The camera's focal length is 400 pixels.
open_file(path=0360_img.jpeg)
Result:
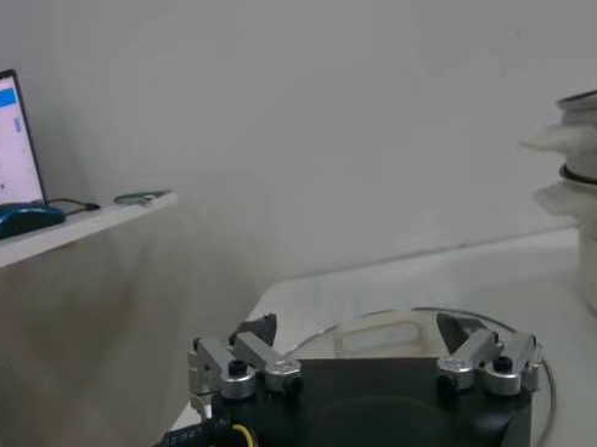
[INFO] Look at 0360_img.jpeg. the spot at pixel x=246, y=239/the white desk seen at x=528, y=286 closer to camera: The white desk seen at x=528, y=286
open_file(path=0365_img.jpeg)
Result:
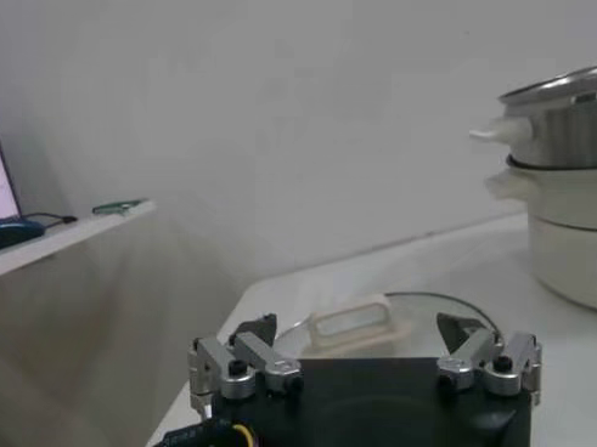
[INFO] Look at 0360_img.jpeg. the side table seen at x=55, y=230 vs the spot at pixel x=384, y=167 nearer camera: The side table seen at x=55, y=230
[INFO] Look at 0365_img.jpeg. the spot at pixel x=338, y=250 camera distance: 76.5 centimeters
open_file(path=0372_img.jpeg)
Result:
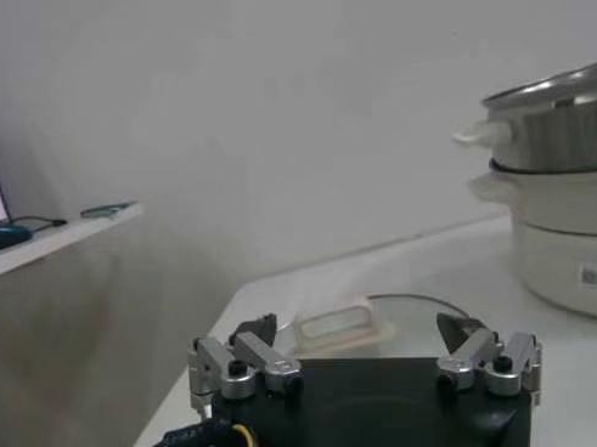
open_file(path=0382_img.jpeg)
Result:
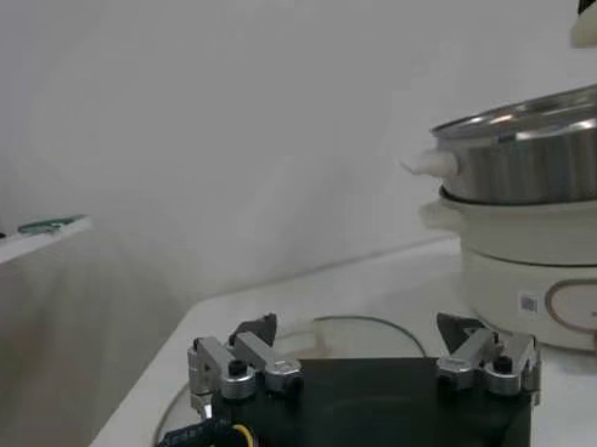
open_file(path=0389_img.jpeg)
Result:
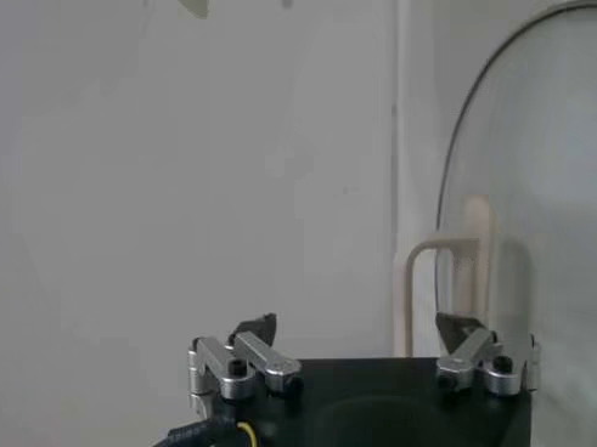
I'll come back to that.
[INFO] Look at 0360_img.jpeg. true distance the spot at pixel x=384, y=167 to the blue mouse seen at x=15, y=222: 52.5 centimeters
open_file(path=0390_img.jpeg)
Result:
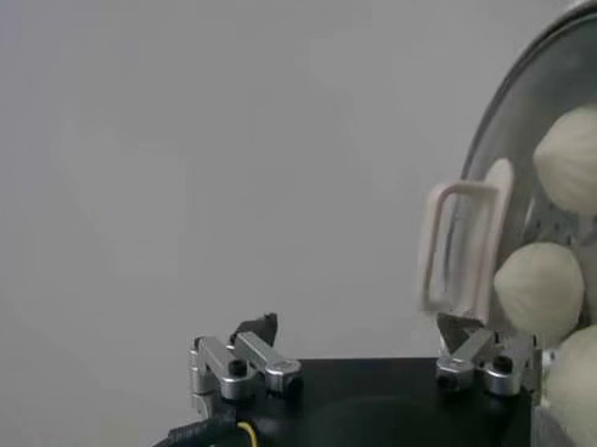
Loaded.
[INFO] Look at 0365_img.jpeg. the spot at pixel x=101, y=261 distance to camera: 85.2 centimeters
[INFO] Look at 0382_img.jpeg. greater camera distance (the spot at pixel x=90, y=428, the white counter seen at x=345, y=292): The spot at pixel x=90, y=428
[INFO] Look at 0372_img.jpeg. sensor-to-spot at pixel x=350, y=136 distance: 71.2 centimeters
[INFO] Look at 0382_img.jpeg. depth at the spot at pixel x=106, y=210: 77.5 centimeters
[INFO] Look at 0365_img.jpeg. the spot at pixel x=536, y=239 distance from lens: 41.6 centimeters
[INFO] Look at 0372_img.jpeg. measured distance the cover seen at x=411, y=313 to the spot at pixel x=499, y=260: 16.7 centimeters
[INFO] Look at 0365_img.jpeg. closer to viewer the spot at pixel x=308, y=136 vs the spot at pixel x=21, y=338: The spot at pixel x=308, y=136
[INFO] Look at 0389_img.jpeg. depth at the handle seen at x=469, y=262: 20.8 centimeters
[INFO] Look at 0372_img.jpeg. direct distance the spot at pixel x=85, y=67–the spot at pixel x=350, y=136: 49.4 centimeters
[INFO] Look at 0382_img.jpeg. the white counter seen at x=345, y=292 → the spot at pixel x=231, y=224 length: 26.2 centimeters
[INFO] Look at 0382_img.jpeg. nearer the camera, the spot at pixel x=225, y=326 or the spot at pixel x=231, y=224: The spot at pixel x=225, y=326
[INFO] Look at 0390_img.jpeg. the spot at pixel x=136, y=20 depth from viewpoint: 57.1 centimeters
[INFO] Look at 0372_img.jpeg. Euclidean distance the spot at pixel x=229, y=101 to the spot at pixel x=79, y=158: 31.6 centimeters
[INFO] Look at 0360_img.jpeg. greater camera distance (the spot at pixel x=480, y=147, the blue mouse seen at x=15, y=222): The spot at pixel x=480, y=147
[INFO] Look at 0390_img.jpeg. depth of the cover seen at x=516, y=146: 33.3 centimeters
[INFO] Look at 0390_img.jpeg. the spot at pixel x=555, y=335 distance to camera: 27.9 centimeters
